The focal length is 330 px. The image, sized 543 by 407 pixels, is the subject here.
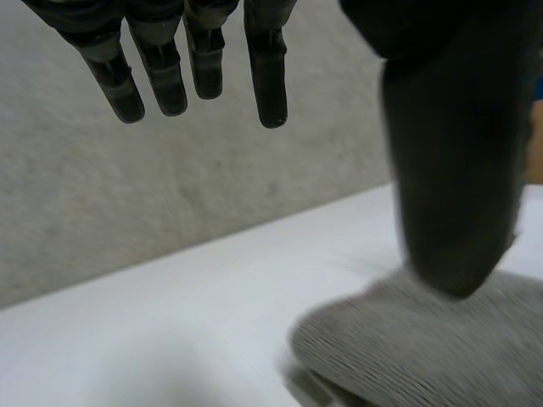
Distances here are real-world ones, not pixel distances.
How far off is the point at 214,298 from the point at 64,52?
1.464ft

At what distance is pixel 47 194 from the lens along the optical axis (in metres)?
0.529

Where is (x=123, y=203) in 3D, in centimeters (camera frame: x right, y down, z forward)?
(-26.3, -0.6, 58.7)

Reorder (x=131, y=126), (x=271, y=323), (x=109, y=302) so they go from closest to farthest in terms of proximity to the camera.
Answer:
1. (x=271, y=323)
2. (x=109, y=302)
3. (x=131, y=126)

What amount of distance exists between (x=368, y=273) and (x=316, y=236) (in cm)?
16.9

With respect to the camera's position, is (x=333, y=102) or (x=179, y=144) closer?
(x=179, y=144)

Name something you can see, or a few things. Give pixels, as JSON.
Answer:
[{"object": "towel", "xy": [424, 348]}]

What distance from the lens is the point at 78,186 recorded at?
549 millimetres

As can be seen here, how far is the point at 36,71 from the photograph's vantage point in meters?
0.503

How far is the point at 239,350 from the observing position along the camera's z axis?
0.348 metres

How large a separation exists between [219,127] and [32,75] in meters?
0.305

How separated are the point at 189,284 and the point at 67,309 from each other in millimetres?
180

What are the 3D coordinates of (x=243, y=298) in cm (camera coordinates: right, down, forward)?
(-3.9, 12.4, 44.6)

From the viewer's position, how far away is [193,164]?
640mm

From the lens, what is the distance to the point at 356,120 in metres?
0.827

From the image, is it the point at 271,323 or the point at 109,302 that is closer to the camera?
the point at 271,323

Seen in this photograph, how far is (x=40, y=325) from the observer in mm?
454

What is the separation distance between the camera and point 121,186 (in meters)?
0.582
